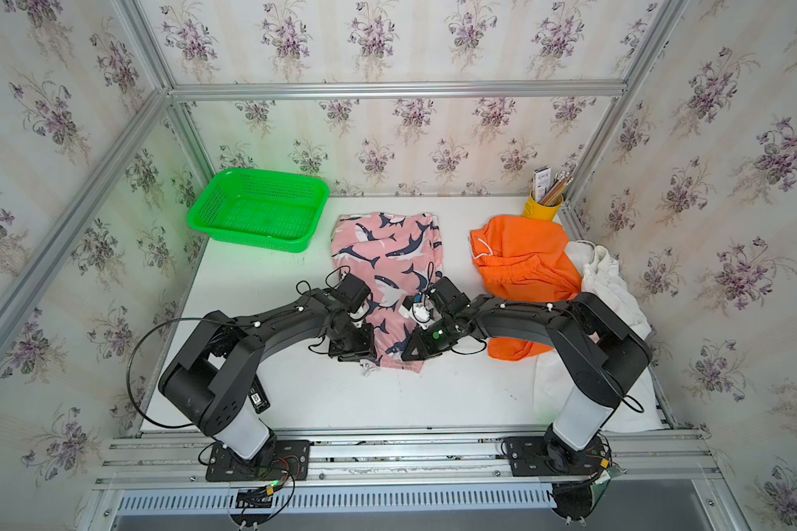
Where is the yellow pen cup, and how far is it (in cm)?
(532, 208), 108.3 cm
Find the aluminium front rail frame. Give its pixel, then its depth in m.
(150, 478), 0.730 m
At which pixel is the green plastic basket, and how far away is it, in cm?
(269, 210), 118.7 cm
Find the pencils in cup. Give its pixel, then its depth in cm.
(548, 189), 109.0 cm
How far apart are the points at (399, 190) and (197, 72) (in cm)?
67.5
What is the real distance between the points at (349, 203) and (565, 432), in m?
0.878
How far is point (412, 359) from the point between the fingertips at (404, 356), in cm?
4.0
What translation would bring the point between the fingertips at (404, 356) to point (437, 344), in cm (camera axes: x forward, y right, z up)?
-8.1, 6.6, 5.5
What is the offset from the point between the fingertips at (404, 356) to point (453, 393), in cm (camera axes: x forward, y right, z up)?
-3.6, 10.9, -7.1
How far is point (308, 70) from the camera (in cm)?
96.2
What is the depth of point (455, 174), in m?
1.215
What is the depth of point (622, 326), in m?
0.504
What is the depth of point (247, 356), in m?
0.452
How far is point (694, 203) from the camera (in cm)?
80.8
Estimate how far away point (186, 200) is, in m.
1.081
